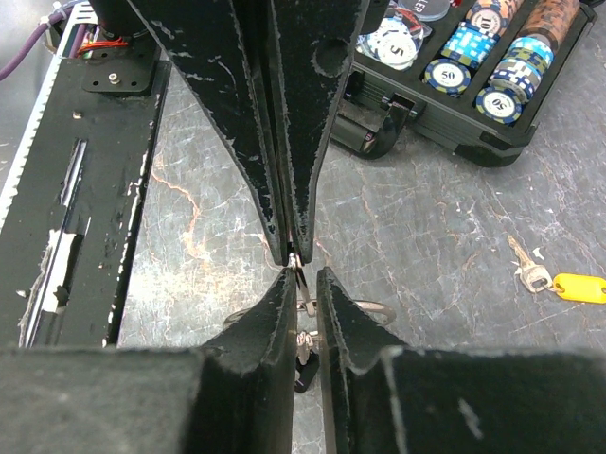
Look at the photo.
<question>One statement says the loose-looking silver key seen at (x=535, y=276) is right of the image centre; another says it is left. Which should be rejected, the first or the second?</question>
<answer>The second</answer>
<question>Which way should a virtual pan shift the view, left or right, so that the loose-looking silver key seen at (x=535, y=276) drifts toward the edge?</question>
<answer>Left</answer>
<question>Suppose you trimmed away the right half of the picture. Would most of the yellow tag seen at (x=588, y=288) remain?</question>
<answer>No</answer>
